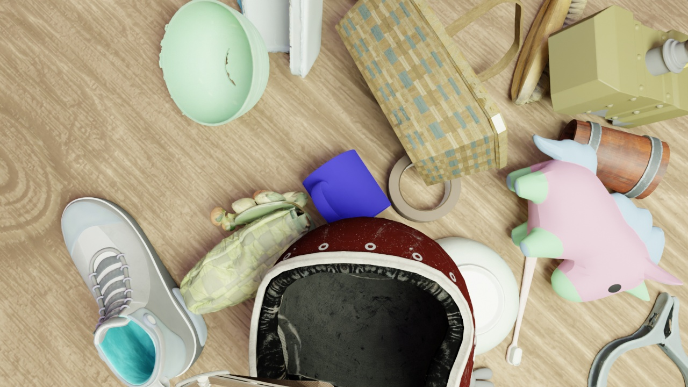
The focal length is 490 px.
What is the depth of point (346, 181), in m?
0.569
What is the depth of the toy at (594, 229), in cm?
59.6
